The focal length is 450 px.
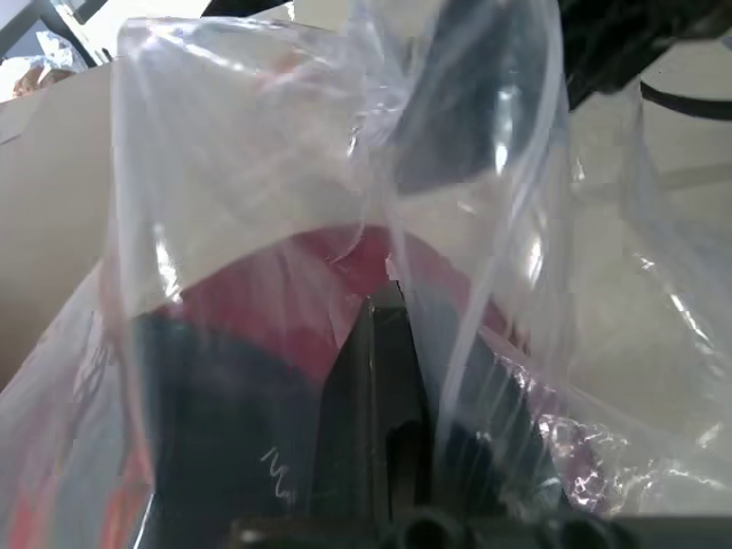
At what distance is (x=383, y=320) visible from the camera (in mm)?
75

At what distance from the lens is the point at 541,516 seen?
0.042 m

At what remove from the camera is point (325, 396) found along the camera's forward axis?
6.8cm

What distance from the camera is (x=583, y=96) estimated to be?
0.422ft

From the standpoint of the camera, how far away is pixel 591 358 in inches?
5.17

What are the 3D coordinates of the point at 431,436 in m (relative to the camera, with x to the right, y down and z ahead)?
(0.009, 0.022, 0.062)

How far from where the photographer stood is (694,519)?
1.64 inches

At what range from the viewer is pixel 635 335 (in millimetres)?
133

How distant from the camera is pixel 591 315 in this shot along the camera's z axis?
0.445 feet

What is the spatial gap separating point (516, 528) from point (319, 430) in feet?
0.099

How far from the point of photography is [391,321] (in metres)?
0.075

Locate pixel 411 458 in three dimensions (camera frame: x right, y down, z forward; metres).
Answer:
(0.006, 0.024, 0.059)

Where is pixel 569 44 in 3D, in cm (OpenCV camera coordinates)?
(5.5, -6.3, 12.2)
